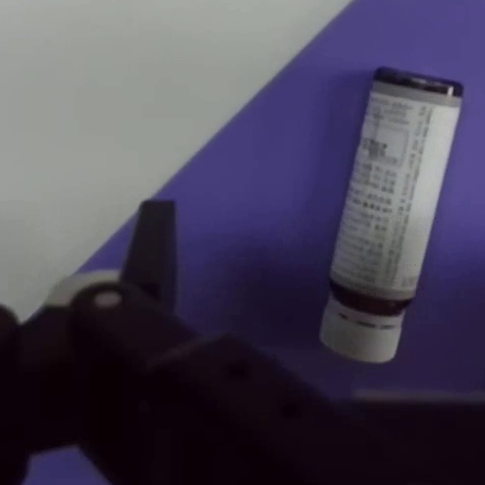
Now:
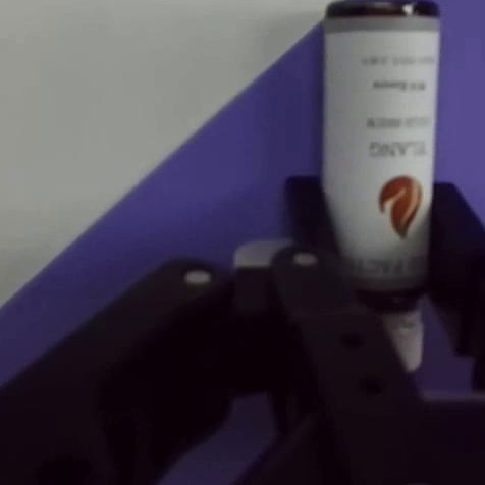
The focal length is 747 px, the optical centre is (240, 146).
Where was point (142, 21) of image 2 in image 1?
[128, 86]
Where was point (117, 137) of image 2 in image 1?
[115, 177]
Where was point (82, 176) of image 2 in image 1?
[89, 210]
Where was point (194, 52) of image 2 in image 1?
[171, 107]
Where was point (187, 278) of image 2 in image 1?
on the gripper
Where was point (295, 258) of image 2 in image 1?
on the gripper
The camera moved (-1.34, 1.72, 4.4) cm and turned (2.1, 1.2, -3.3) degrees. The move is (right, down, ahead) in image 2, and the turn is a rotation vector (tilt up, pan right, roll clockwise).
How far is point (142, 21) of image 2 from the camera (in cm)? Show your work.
Same point in image 1: (128, 86)
Lens distortion: small
Corrected for the turn = (128, 86) rotated by (-2.1, -1.2, 3.3) degrees = (115, 107)
Shift in y = 107 - 21 = 86 px
Pixels from centre = 107 - 146 = -39 px
Depth = (focal length · move down - pixels from centre · move ahead) / shift = (747 · 1.72 - (-39) · 4.4) / 86 = (1284.84 - (-171.6)) / 86 = 1456.44 / 86 = 16.9 cm
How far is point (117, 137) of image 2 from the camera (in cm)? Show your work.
Same point in image 1: (115, 177)
Lens distortion: small
Corrected for the turn = (115, 177) rotated by (-2.1, -1.2, 3.3) degrees = (96, 197)
Shift in y = 197 - 137 = 60 px
Pixels from centre = 197 - 146 = 51 px
Depth = (focal length · move down - pixels from centre · move ahead) / shift = (747 · 1.72 - 51 · 4.4) / 60 = (1284.84 - 224.4) / 60 = 1060.44 / 60 = 17.7 cm
